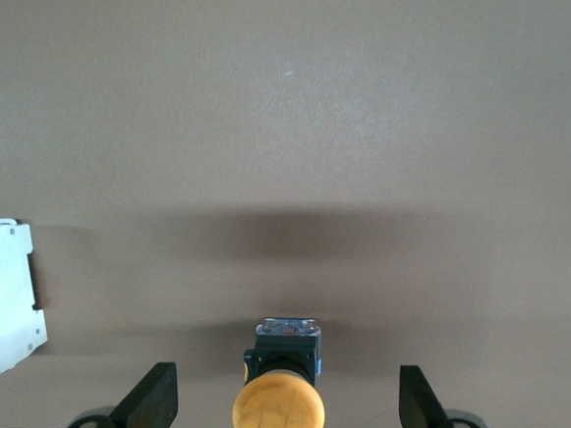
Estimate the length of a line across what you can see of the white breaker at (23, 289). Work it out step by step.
Real size ~ 7.7 cm
Opposite edges: (23, 224), (23, 359)
Apparent size = 359 - 224 = 135 px
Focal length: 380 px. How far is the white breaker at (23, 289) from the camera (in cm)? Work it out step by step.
Depth = focal length * real size / apparent size = 380 * 7.7 / 135 = 21.7 cm
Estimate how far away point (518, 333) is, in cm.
23.5
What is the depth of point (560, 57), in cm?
20.8
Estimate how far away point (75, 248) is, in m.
0.223
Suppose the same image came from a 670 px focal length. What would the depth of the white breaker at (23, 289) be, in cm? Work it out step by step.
Depth = focal length * real size / apparent size = 670 * 7.7 / 135 = 38.2 cm
